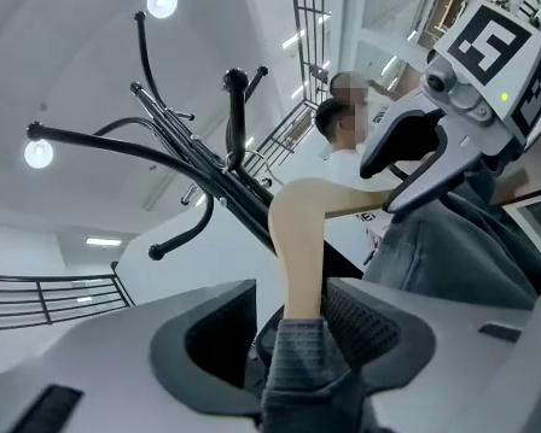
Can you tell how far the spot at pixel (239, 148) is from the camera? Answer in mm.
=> approximately 179 mm
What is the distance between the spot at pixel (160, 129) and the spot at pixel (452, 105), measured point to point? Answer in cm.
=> approximately 38.5 cm
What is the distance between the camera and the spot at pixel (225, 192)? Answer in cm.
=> approximately 21.5 cm
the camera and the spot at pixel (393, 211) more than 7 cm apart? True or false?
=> true
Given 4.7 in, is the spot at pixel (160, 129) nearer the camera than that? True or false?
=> false
